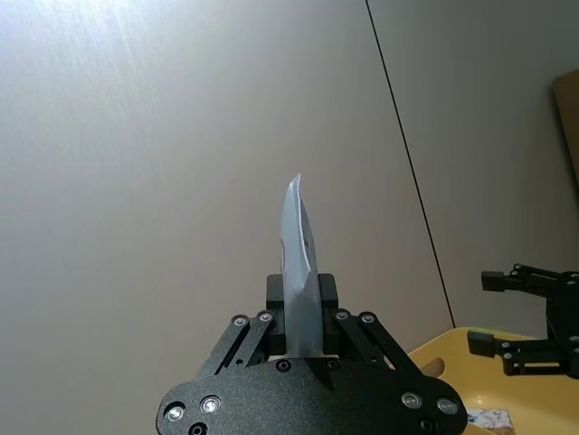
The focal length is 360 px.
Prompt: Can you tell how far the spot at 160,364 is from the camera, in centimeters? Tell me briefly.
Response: In this image, the depth of the spot at 160,364 is roughly 41.2 cm.

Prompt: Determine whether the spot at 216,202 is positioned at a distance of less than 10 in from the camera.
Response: No

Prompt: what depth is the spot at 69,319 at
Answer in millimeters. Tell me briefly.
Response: Looking through the camera, the spot at 69,319 is about 378 mm away.

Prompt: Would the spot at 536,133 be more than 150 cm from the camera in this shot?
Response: No

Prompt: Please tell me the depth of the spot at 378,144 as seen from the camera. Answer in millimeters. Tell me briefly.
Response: The spot at 378,144 appears at a camera distance of 573 mm.

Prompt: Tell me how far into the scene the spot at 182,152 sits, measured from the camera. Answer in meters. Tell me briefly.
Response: From where the picture was taken, the spot at 182,152 is about 0.443 m away.

